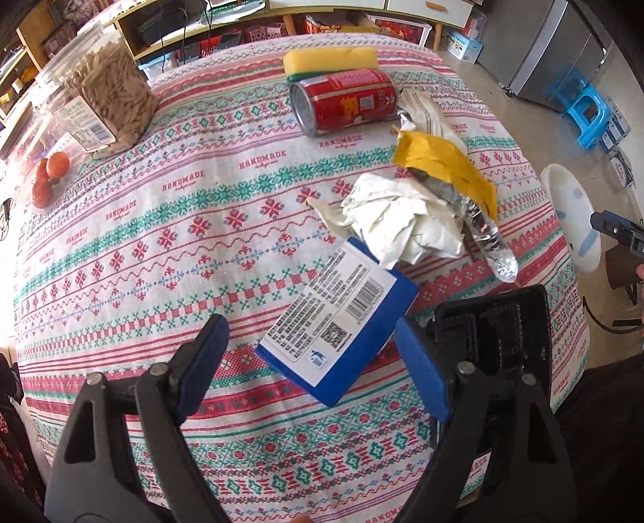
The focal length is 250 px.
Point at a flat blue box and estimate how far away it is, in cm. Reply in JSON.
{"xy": [342, 318], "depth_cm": 13.4}
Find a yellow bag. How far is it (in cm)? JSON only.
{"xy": [443, 165], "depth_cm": 13.4}
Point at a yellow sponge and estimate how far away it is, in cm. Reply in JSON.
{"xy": [330, 58], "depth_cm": 17.6}
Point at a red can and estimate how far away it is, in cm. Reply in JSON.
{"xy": [346, 101], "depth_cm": 16.7}
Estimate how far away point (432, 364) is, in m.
0.073
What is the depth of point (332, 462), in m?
0.122
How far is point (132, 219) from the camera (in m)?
0.172
